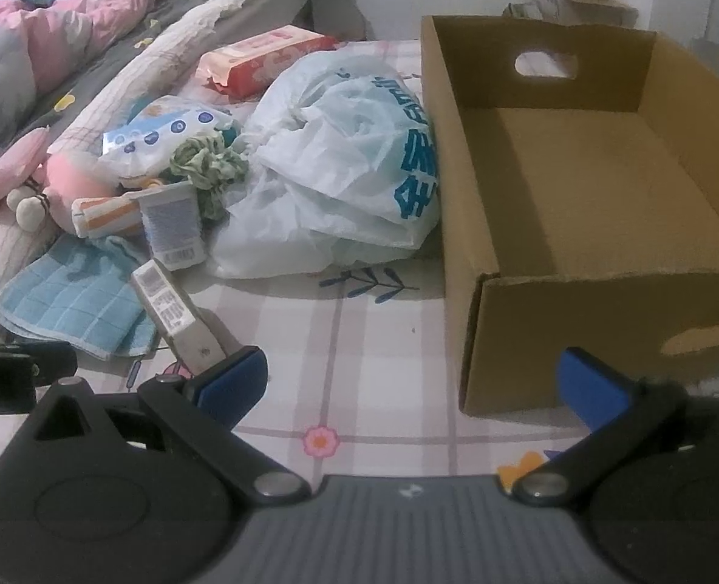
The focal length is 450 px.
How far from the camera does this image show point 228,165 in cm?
26.8

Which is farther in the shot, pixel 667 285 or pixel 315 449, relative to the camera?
pixel 315 449

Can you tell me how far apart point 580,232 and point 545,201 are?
38 millimetres

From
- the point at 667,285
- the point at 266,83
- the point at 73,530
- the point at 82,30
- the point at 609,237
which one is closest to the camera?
the point at 73,530

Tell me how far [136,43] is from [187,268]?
28.08 inches

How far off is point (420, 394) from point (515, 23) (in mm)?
326

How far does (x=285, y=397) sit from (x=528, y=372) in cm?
13.3

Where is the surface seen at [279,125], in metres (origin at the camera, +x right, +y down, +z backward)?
(-0.051, -0.100, -0.261)

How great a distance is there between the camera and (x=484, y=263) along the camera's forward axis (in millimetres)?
149

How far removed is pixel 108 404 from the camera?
0.078 meters

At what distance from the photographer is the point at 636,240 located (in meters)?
0.274

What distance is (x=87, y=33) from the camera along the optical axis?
0.720 metres

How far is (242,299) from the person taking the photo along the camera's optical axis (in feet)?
0.967

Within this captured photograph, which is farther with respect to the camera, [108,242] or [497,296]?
[108,242]

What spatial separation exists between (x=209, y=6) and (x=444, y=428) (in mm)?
978

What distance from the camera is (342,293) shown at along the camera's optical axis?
0.289m

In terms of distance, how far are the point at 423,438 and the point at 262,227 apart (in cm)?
14.4

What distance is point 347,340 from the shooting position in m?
0.267

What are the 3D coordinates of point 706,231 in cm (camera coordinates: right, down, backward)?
(26.1, -4.0, -26.8)

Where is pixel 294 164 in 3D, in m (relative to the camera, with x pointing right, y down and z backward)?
(-0.035, -0.066, -0.230)

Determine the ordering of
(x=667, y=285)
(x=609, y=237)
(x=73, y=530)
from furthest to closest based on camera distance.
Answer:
(x=609, y=237) → (x=667, y=285) → (x=73, y=530)

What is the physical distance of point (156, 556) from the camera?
45mm

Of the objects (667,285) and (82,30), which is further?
(82,30)
